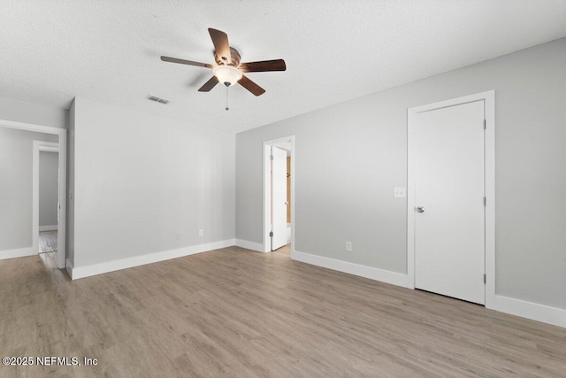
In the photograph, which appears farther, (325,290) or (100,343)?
(325,290)

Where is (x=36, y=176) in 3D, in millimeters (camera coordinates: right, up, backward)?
(-4779, 240, -4477)

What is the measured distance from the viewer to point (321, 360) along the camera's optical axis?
1.65m

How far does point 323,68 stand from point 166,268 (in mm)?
3599

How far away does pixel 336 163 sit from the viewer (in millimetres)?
3566

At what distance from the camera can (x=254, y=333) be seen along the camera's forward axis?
197cm

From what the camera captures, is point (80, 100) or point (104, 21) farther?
point (80, 100)

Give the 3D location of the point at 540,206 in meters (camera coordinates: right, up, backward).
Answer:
(2.38, -0.16, -2.13)

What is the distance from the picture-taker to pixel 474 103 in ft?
8.10

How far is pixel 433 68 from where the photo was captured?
2545 mm

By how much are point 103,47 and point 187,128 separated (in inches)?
90.8

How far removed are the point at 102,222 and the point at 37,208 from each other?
7.51ft

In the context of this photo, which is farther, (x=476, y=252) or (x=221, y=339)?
(x=476, y=252)

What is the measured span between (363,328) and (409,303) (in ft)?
2.59

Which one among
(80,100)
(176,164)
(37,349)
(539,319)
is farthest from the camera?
(176,164)

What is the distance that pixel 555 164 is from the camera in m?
2.08

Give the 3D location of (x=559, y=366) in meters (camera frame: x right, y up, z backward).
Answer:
(1.90, -1.22, -1.59)

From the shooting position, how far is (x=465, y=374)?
1.53m

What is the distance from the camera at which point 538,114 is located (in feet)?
7.06

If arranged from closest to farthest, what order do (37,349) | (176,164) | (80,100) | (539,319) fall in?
(37,349), (539,319), (80,100), (176,164)

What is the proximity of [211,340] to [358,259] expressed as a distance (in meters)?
2.20

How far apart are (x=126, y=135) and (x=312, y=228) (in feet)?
11.0

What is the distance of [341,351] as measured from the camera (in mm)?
1741
